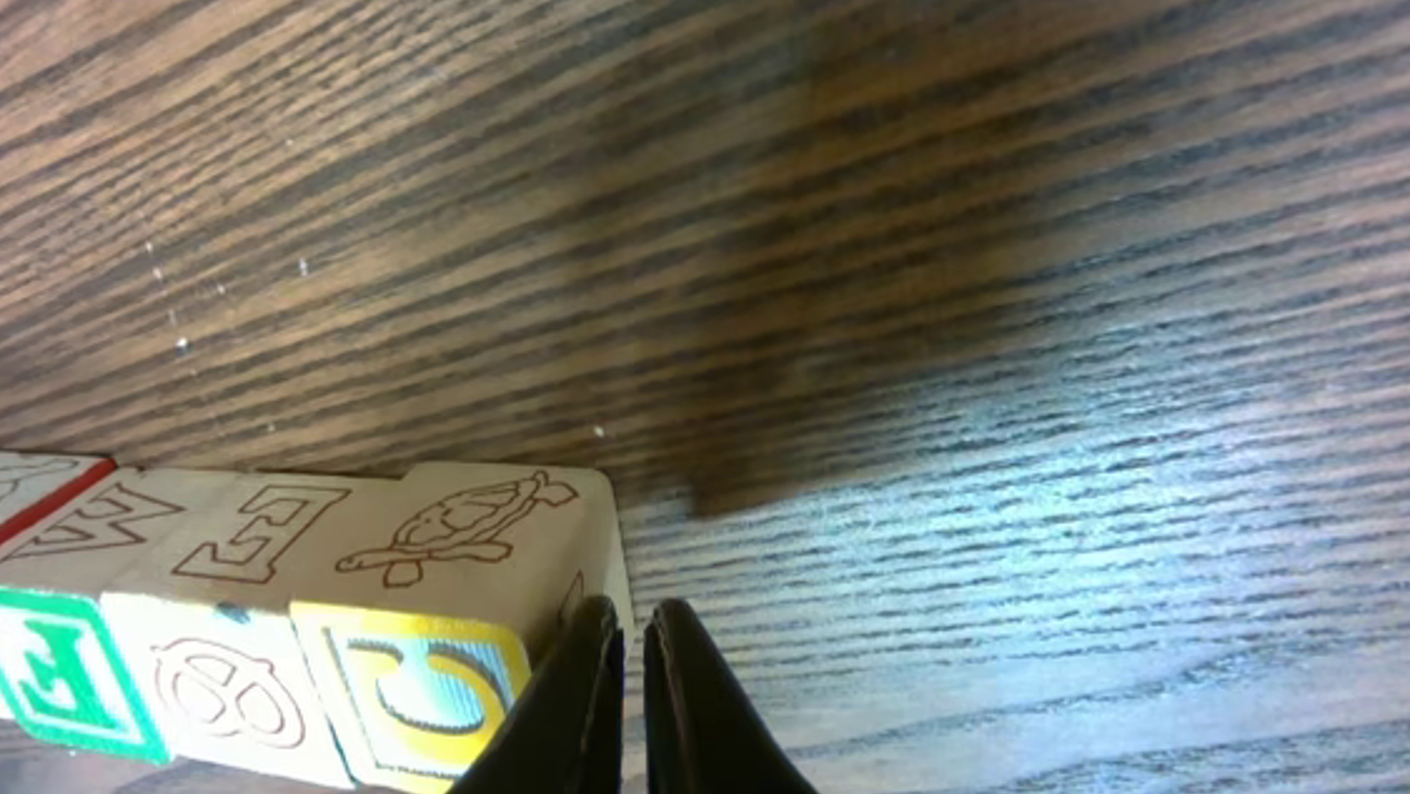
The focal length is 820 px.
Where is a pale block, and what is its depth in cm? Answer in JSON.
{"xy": [26, 594], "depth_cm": 10.6}
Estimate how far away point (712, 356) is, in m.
0.098
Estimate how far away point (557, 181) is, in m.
0.094
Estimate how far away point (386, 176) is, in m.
0.101
